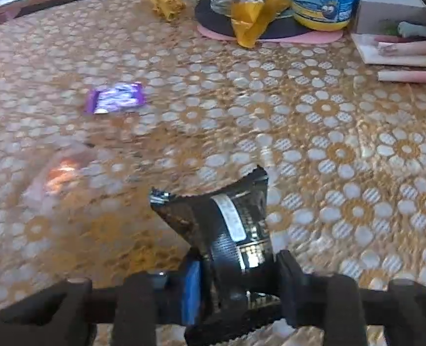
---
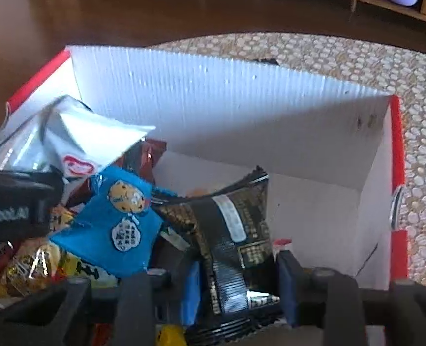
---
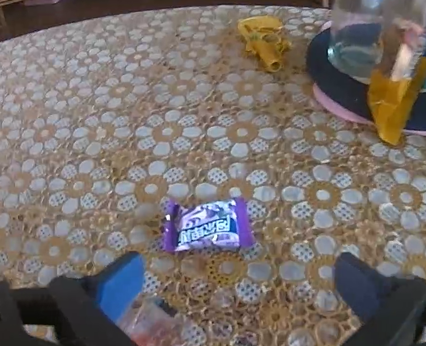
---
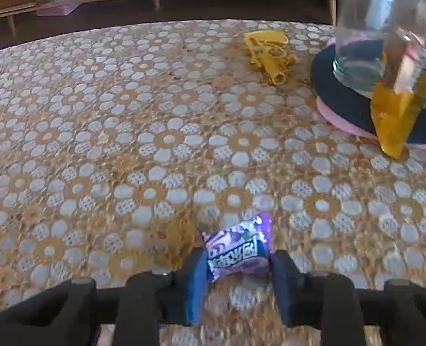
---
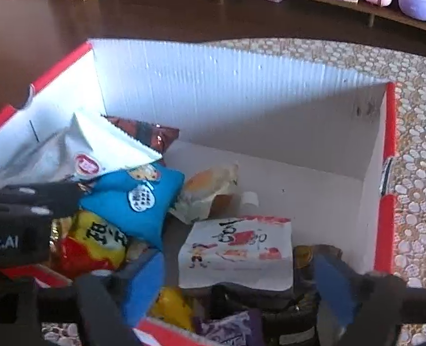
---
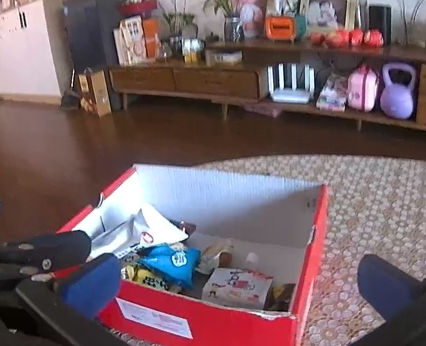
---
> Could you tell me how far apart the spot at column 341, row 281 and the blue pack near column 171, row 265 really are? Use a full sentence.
The real-world distance between the spot at column 341, row 281 and the blue pack near column 171, row 265 is approximately 211 millimetres.
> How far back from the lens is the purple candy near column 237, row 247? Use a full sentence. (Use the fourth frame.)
The purple candy near column 237, row 247 lies at roughly 132 millimetres from the camera.
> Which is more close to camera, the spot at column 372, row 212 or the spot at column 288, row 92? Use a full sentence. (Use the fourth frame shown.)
Comparing how far the spot at column 372, row 212 and the spot at column 288, row 92 are from the camera, the nearer is the spot at column 372, row 212.
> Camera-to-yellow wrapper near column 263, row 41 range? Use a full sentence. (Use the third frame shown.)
The camera is separated from the yellow wrapper near column 263, row 41 by 279 millimetres.
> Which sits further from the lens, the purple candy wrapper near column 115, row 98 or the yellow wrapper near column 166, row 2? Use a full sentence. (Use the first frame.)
From the camera's viewpoint, the farther of the yellow wrapper near column 166, row 2 and the purple candy wrapper near column 115, row 98 is the yellow wrapper.
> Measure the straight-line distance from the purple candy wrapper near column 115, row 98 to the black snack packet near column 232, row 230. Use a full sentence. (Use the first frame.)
From the purple candy wrapper near column 115, row 98 to the black snack packet near column 232, row 230 it is 178 millimetres.
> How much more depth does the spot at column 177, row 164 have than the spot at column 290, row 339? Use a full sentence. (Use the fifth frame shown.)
From the camera, the spot at column 177, row 164 is more distant than the spot at column 290, row 339 by 166 millimetres.
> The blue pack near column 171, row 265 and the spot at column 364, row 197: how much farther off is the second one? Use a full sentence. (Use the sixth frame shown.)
The spot at column 364, row 197 is farther from the camera than the blue pack near column 171, row 265 by 174 millimetres.
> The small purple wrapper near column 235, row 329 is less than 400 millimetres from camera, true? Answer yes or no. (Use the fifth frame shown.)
Yes.
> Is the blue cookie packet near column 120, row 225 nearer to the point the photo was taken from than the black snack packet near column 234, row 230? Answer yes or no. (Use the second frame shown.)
No.
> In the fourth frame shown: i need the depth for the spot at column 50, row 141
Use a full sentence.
Looking through the camera, the spot at column 50, row 141 is about 251 millimetres away.
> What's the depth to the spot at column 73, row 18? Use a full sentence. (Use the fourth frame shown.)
The image puts the spot at column 73, row 18 at a depth of 1621 millimetres.
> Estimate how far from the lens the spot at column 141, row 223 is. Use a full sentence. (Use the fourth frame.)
The spot at column 141, row 223 appears at a camera distance of 196 millimetres.
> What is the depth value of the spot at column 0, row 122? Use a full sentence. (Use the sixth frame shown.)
The image puts the spot at column 0, row 122 at a depth of 3050 millimetres.
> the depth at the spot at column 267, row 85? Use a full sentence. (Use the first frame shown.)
Seen from the camera, the spot at column 267, row 85 lies at a depth of 280 millimetres.
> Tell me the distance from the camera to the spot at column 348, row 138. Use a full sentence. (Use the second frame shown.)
The distance between the lens and the spot at column 348, row 138 is 271 millimetres.
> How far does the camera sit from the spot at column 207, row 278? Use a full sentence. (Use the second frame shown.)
The camera sees the spot at column 207, row 278 at a depth of 127 millimetres.
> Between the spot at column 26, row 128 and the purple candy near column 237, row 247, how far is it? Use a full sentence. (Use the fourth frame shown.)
The purple candy near column 237, row 247 and the spot at column 26, row 128 are 218 millimetres apart.
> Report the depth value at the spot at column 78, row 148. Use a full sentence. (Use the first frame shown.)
The spot at column 78, row 148 has a depth from the camera of 253 millimetres.
